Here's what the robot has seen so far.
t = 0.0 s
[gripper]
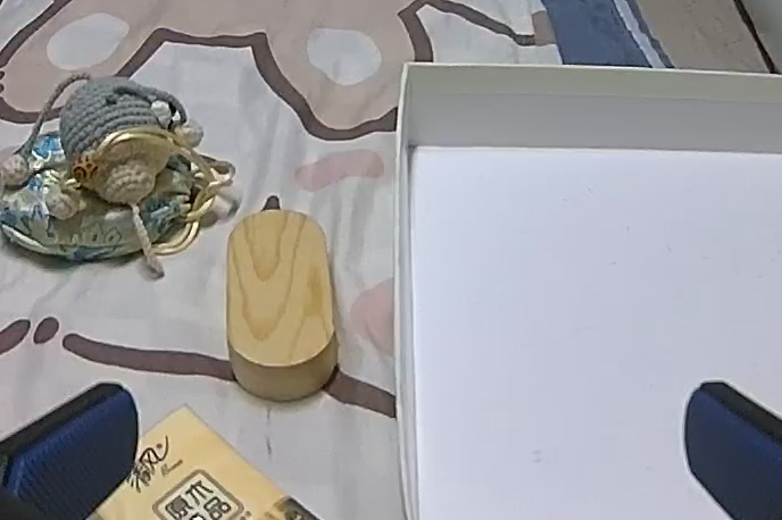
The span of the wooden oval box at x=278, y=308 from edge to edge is 45 millimetres.
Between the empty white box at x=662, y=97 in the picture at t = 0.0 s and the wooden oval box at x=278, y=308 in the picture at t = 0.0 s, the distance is 232 millimetres.
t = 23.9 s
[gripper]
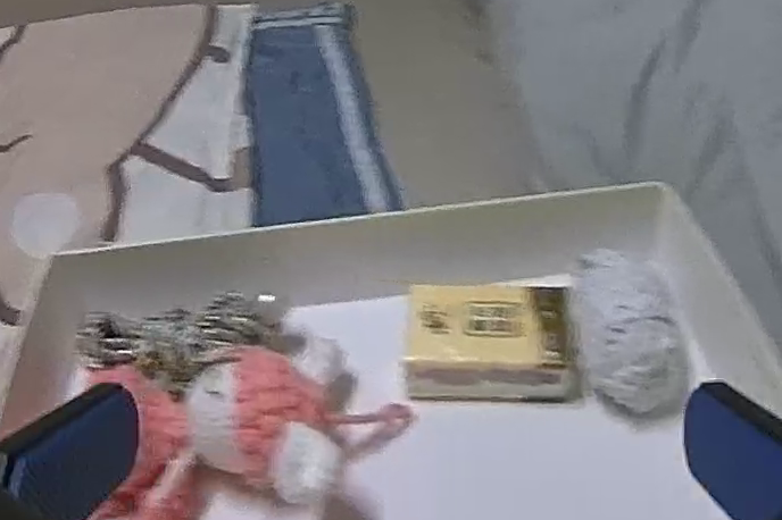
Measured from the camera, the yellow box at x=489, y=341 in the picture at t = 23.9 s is 364 millimetres away.
